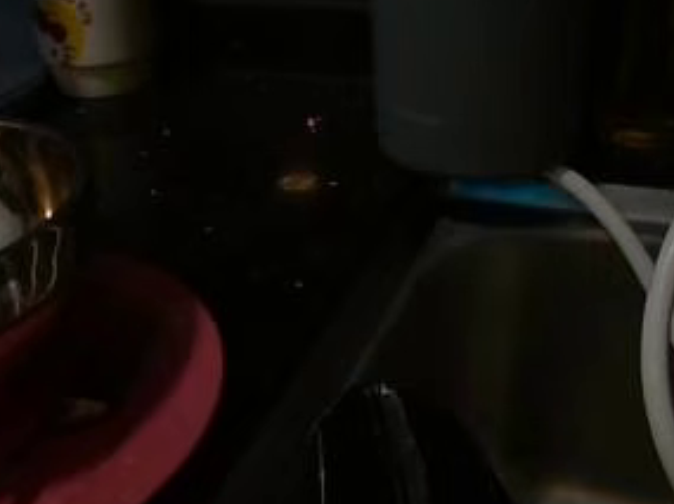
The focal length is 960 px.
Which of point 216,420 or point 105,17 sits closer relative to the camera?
point 216,420

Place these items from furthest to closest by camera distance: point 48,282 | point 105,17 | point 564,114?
1. point 105,17
2. point 564,114
3. point 48,282

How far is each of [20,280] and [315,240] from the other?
7.65 inches

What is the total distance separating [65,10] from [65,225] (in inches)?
14.15

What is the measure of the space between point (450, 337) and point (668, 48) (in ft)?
0.612

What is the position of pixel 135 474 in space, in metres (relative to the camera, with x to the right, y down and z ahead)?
(-0.061, 0.067, 0.285)

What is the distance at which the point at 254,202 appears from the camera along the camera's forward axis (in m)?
0.490

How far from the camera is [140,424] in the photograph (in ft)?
1.018

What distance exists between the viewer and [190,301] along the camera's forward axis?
366mm

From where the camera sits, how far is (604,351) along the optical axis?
20.61 inches

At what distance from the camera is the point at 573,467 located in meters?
0.560

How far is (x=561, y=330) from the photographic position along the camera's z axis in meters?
0.522

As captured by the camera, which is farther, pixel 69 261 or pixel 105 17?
pixel 105 17

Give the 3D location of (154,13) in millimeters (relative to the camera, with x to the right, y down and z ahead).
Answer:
(-124, -162, 644)

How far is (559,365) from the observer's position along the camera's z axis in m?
0.530

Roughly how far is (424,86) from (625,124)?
122 mm

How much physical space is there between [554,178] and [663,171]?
0.200 ft

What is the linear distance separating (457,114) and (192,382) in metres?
0.223

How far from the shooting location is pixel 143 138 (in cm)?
57.0

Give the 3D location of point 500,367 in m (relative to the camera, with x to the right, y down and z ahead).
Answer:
(0.089, 0.063, 0.524)

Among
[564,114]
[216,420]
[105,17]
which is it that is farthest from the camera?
[105,17]

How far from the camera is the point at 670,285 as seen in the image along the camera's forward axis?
388 mm
